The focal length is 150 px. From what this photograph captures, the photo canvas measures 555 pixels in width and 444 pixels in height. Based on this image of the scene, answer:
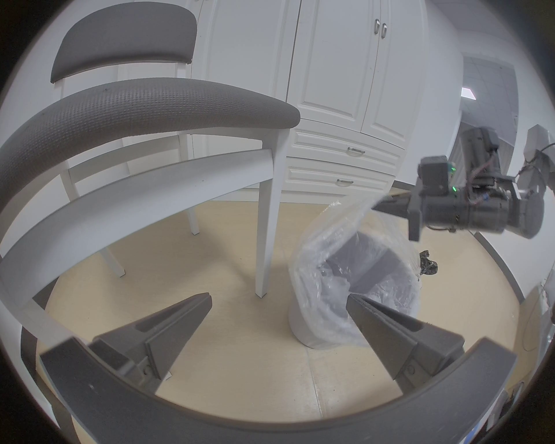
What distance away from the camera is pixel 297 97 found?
20.15 inches

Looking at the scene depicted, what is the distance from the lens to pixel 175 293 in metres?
0.365

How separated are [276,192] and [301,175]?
586mm

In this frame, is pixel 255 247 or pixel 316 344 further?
pixel 255 247

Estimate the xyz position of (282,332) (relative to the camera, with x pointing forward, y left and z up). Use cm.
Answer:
(33.0, -1.4, -28.1)

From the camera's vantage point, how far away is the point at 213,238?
566mm

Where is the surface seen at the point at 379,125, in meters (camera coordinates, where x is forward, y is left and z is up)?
(0.608, -0.542, 0.516)

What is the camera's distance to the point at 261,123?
4.41 inches

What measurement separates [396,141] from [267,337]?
3.610ft

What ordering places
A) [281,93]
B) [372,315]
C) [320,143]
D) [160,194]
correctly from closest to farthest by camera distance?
[372,315]
[160,194]
[281,93]
[320,143]

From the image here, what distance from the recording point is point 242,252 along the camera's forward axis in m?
0.531

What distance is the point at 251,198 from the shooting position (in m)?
0.809

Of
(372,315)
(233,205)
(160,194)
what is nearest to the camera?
(372,315)

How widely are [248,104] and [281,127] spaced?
51mm

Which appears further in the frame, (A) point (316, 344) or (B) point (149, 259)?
(B) point (149, 259)

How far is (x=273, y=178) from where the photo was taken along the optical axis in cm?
19.7

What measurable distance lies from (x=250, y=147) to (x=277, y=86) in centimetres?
28.7

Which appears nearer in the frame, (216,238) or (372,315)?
(372,315)

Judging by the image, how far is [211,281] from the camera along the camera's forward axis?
42.0 centimetres

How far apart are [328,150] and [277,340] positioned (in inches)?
30.80

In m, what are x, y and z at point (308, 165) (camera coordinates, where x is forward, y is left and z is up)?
(0.716, -0.161, 0.291)

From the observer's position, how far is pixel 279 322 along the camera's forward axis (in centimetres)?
35.2

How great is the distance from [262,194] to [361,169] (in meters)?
0.778
